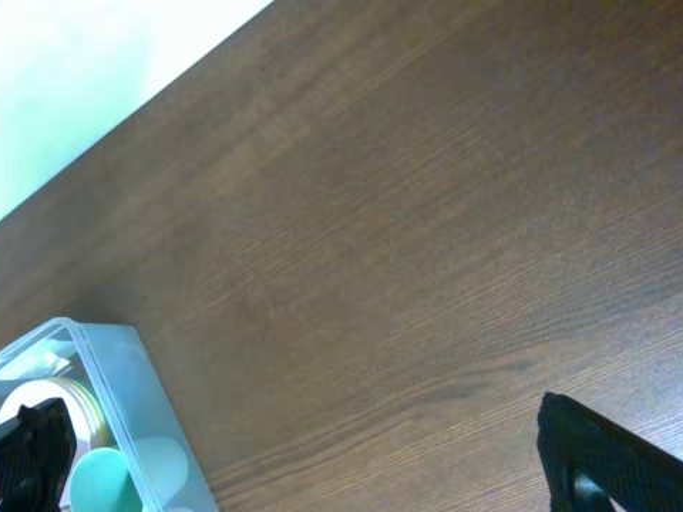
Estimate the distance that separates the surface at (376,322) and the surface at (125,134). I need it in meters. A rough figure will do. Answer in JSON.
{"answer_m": 0.35}
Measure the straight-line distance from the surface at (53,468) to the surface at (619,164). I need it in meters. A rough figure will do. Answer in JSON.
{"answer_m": 0.42}
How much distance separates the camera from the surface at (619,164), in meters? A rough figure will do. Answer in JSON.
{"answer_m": 0.38}
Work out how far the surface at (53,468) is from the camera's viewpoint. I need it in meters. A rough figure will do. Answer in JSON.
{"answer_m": 0.09}
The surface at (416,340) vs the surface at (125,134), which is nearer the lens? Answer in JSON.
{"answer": "surface at (416,340)"}
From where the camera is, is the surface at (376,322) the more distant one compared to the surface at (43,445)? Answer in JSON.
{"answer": true}
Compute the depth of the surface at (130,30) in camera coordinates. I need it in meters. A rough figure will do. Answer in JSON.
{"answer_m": 0.41}
